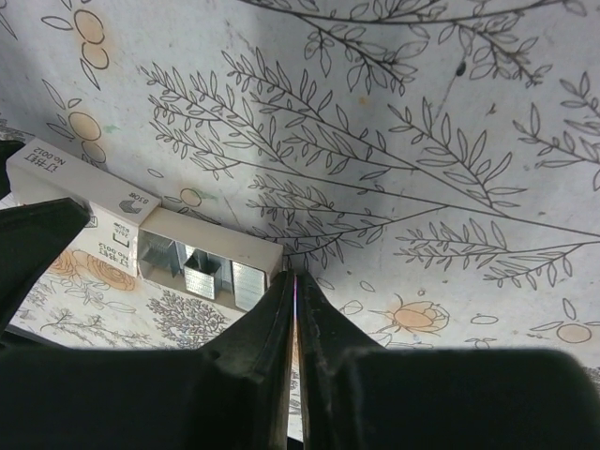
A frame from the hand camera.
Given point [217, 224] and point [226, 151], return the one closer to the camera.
Point [226, 151]

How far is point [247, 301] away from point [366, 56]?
3.7 inches

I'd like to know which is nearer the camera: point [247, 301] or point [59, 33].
Point [59, 33]

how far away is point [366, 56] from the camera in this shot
3.7 inches

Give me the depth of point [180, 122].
4.9 inches

